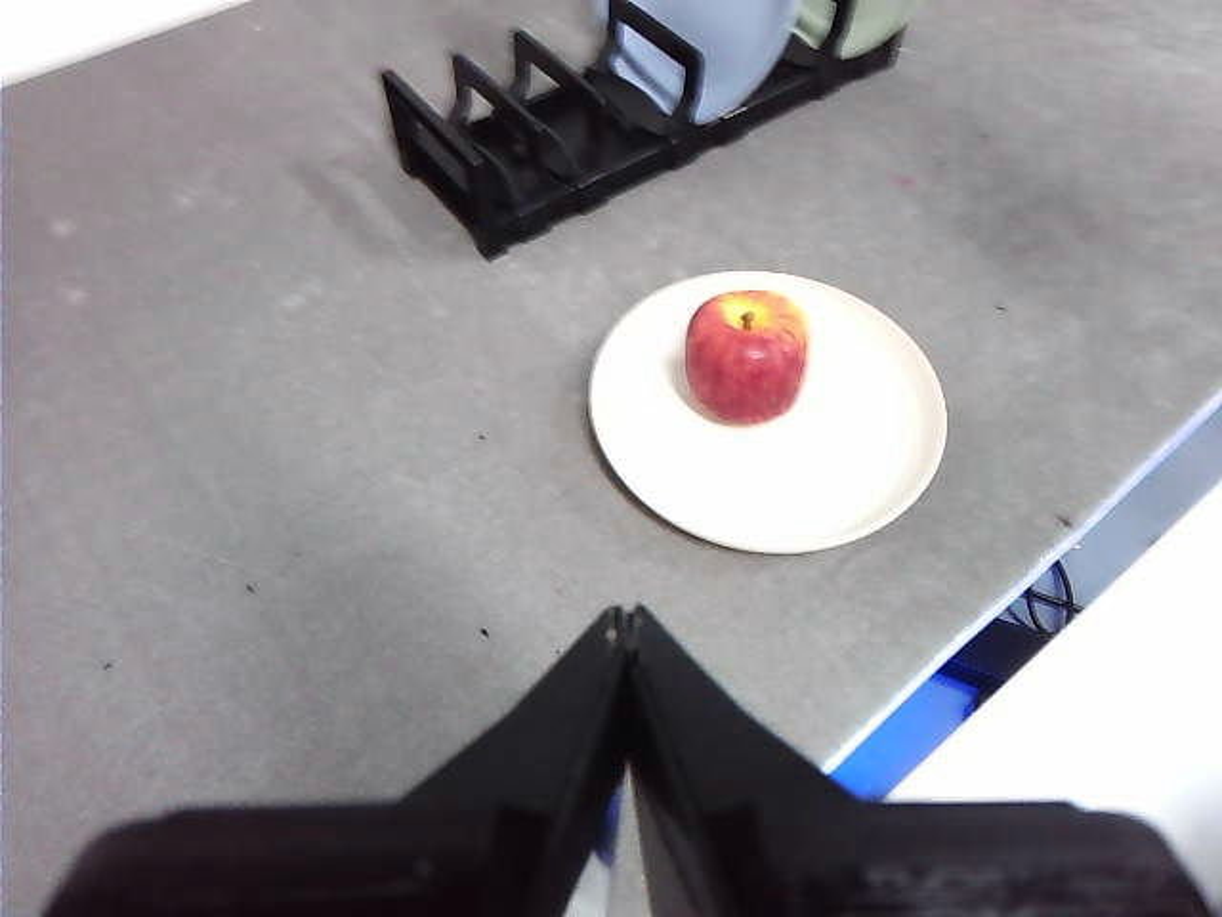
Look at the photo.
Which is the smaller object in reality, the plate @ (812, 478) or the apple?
the apple

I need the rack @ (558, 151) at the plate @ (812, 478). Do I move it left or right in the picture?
right

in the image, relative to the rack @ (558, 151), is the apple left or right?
right

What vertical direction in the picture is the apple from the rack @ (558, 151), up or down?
down

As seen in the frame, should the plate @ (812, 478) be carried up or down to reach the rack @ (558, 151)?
up

